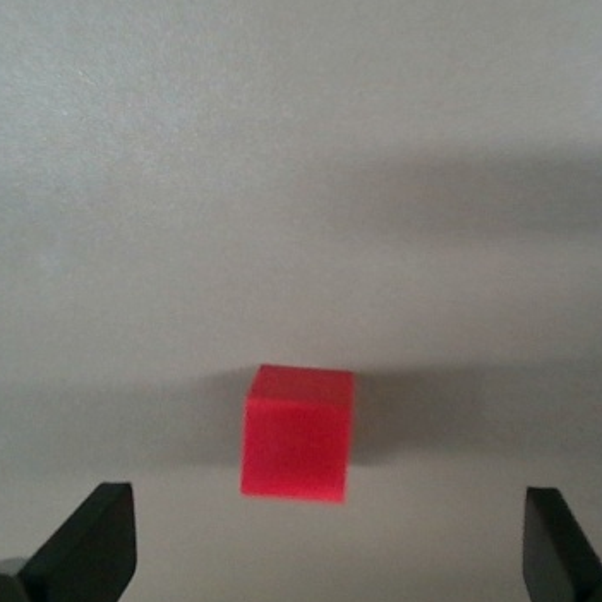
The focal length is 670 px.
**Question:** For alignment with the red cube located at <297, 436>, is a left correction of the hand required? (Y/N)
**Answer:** Y

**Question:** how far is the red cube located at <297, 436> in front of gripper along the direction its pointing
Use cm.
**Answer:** 3.2 centimeters

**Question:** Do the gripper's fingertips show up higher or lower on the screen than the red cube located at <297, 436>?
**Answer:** lower

